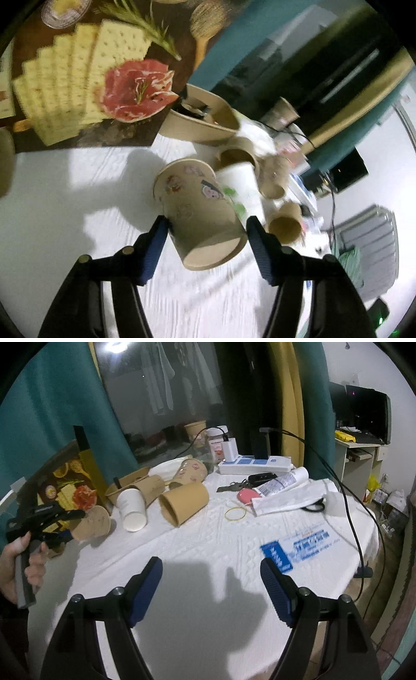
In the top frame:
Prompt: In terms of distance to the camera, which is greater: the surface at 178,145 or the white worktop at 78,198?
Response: The surface at 178,145.

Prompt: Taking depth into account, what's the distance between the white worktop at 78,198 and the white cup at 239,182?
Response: Around 200 mm.

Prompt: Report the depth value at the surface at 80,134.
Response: Around 146 mm.

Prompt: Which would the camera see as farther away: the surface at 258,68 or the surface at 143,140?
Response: The surface at 258,68.

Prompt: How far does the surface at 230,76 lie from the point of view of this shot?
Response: Around 1026 mm.

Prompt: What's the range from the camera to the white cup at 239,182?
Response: Around 208 mm.

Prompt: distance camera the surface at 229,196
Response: Around 209 mm.

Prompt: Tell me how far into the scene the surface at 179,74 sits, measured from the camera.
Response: Around 146 mm.

